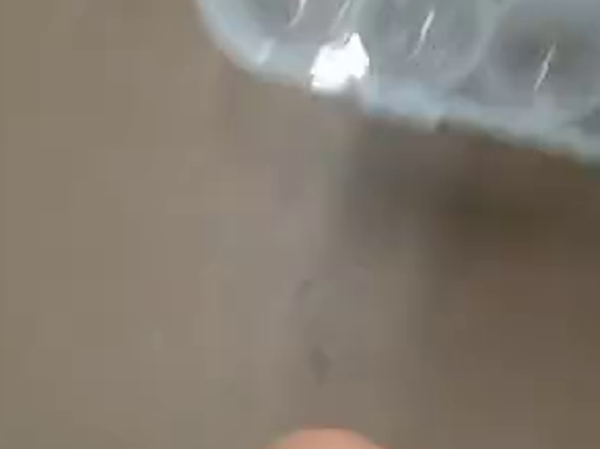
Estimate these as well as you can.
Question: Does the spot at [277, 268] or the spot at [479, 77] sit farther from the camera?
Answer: Between the spot at [277, 268] and the spot at [479, 77], the one lying at greater depth is the spot at [277, 268].

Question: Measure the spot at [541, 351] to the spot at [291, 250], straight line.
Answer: As the crow flies, the spot at [541, 351] to the spot at [291, 250] is 4.4 inches.

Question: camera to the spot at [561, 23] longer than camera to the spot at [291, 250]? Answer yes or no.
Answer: No.

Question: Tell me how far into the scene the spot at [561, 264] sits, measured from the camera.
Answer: The spot at [561, 264] sits 12.4 inches from the camera.

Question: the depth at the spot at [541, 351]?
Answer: The camera is separated from the spot at [541, 351] by 12.6 inches.

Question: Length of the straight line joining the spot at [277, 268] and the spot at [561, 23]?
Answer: The vector from the spot at [277, 268] to the spot at [561, 23] has a length of 5.8 inches.

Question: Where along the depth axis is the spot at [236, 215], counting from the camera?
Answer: The z-distance from the camera to the spot at [236, 215] is 13.0 inches.

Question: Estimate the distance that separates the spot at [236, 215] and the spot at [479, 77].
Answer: The direct distance between the spot at [236, 215] and the spot at [479, 77] works out to 4.4 inches.

